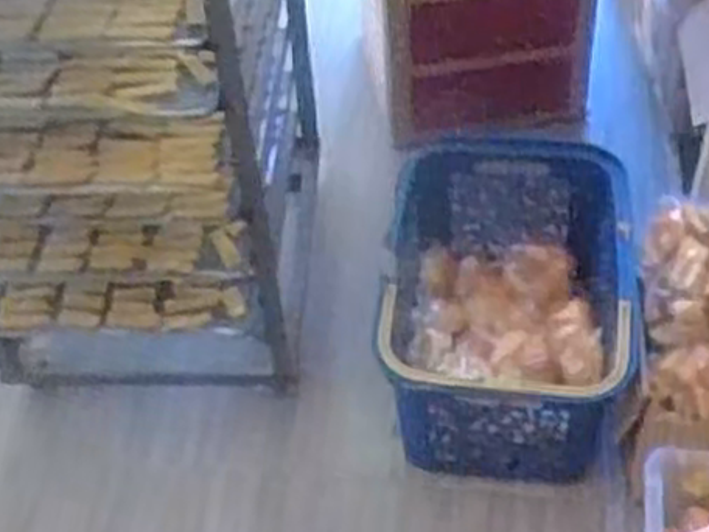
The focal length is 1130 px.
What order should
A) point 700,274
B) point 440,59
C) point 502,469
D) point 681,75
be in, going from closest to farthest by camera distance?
point 700,274
point 502,469
point 681,75
point 440,59

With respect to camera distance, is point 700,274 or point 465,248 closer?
point 700,274

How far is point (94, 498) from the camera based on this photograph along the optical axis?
142.8 centimetres

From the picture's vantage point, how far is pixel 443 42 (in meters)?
1.73

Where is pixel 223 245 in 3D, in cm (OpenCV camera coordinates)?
(-14.9, -2.4, 128.4)

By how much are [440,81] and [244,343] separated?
0.61 m

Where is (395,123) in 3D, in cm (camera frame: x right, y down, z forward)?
(6.6, -22.8, 181.5)

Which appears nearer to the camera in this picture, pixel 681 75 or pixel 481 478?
pixel 481 478

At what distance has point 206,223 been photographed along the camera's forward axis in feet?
4.11

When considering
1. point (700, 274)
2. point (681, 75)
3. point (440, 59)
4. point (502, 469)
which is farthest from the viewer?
point (440, 59)

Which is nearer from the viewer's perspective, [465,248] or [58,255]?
[58,255]

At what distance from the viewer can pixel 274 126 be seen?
153.0 cm

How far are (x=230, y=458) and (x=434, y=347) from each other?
0.982 feet

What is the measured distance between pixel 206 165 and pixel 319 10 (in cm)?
113.3

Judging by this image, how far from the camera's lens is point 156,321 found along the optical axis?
132.5cm

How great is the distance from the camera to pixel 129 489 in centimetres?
144.3

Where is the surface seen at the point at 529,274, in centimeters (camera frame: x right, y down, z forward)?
(23.4, 1.1, 151.9)

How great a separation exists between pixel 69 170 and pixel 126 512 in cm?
47.8

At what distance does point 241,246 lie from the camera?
129.6 cm

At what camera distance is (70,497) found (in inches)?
56.11

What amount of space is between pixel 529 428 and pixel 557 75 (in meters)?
0.74

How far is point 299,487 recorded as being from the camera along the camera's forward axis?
146.6cm

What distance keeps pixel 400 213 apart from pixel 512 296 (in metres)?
0.19
